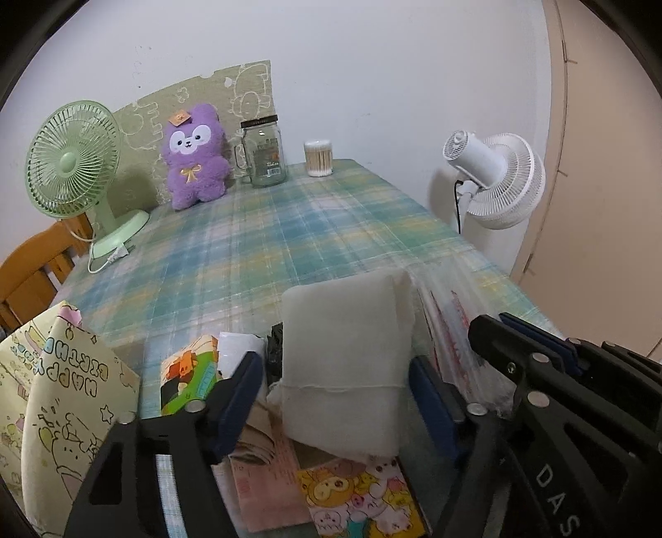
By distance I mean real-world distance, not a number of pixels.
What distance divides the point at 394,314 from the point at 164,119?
2.022ft

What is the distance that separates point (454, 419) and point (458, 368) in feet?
0.338

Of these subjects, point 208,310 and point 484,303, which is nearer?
point 484,303

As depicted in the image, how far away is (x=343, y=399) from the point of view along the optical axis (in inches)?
4.05

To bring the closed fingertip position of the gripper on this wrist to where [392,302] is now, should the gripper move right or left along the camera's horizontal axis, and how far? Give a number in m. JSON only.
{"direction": "right", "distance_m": 0.024}

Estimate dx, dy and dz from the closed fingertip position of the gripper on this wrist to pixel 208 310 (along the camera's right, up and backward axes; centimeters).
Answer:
(-11.7, 1.5, -8.8)

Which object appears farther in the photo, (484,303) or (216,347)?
(484,303)

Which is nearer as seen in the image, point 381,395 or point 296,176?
point 381,395

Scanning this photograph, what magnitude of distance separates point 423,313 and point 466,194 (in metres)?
0.526

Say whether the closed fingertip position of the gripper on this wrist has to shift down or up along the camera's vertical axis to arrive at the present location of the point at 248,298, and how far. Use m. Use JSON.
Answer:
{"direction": "up", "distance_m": 0.026}

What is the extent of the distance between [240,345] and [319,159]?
41.8cm

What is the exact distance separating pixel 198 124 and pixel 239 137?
11.1cm

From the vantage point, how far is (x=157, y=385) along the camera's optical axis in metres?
0.159

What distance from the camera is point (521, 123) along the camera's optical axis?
23.72 inches

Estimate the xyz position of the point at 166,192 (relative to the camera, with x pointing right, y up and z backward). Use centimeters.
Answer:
(-40.2, 23.3, -48.2)

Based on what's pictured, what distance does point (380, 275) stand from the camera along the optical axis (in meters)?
0.107

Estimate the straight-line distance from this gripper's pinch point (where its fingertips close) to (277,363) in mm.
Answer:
44

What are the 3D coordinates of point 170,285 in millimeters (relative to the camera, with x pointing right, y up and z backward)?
(-190, 5, -253)

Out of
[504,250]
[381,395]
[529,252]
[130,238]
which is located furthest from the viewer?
[504,250]

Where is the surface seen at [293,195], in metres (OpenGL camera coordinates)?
(-0.067, 0.156, -0.403)

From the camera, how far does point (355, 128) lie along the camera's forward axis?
0.532 metres

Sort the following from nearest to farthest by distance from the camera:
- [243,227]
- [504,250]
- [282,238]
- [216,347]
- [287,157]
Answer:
1. [216,347]
2. [282,238]
3. [243,227]
4. [287,157]
5. [504,250]

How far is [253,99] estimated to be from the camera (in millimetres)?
422

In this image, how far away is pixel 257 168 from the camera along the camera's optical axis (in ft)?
1.415

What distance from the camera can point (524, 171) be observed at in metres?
0.427

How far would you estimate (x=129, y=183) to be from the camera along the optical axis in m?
0.425

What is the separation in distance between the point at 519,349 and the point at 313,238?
25.2 cm
